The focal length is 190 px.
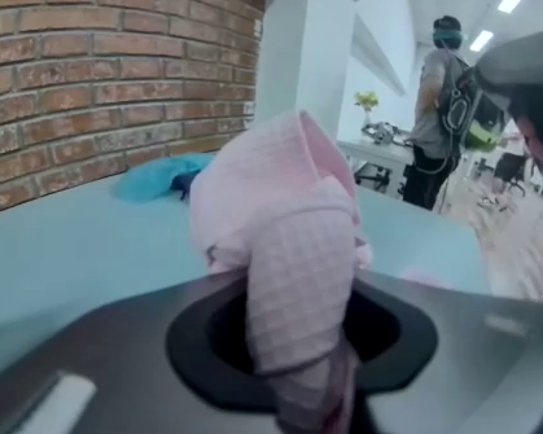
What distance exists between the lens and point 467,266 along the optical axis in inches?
10.63

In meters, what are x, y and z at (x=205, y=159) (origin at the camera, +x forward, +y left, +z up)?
(0.451, 0.162, 0.132)

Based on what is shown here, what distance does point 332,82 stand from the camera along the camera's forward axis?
0.670 metres

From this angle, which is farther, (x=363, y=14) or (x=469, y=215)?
(x=469, y=215)

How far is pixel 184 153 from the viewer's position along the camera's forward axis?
574 millimetres

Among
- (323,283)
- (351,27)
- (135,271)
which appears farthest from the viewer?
(351,27)

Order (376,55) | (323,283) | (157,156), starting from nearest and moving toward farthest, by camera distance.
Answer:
(323,283) → (157,156) → (376,55)

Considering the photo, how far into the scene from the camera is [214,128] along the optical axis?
23.94 inches

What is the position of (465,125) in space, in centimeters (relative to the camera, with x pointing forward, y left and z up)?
(61.8, -95.9, 39.9)

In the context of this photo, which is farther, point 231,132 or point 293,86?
point 231,132

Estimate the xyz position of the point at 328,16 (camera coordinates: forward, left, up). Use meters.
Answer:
(0.454, -0.193, 0.719)

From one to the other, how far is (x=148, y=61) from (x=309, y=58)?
1.624 feet

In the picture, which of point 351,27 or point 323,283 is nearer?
point 323,283

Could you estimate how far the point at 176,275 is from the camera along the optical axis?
10.28 inches

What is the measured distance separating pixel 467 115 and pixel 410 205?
0.745 m

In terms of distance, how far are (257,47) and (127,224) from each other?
693 millimetres

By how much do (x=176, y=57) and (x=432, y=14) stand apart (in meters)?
4.669

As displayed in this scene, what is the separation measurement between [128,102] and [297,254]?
55.3 cm

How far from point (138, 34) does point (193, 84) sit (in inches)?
8.22

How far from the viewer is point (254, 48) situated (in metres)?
0.538

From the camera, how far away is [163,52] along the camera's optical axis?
36.5 centimetres

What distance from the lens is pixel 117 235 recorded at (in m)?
0.298

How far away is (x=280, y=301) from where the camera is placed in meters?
0.082
